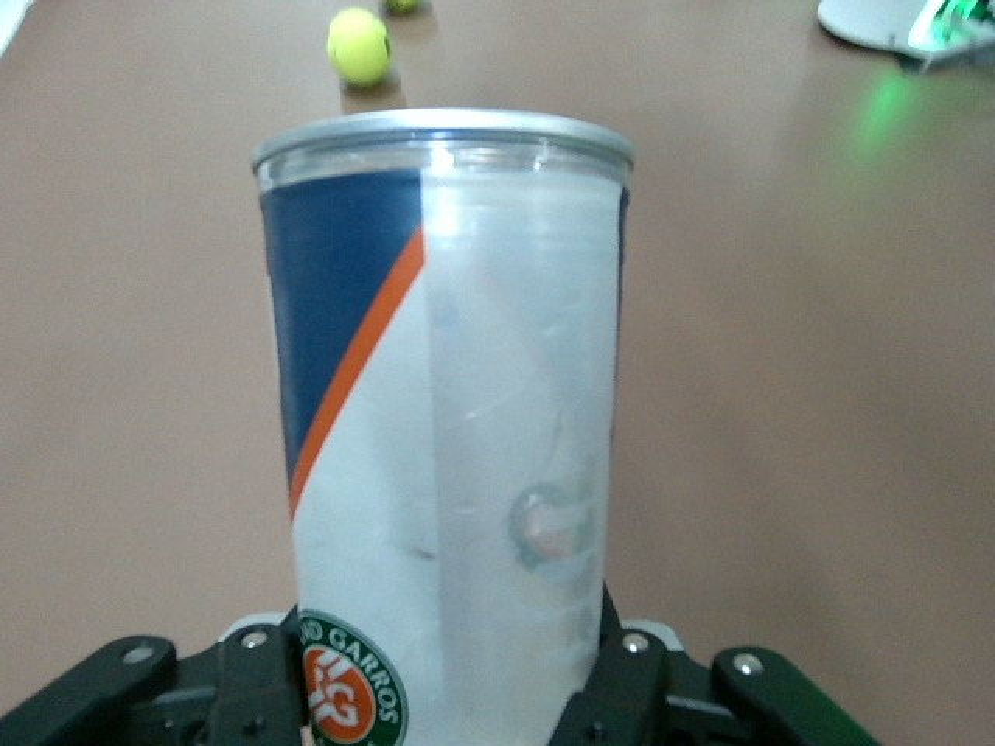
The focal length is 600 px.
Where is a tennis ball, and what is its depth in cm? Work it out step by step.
Position in the image: (358, 47)
Endpoints: (327, 47), (389, 47)
Size in the image = 389 - 327 = 62 px
Physical size: about 6.2 cm
Distance = focal length * physical size / size in the image = 600 * 6.2 / 62 = 60.0 cm
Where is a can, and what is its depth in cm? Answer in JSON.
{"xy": [443, 241], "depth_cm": 8.7}
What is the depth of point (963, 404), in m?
0.387
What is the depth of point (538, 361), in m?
0.094
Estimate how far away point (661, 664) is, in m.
0.109
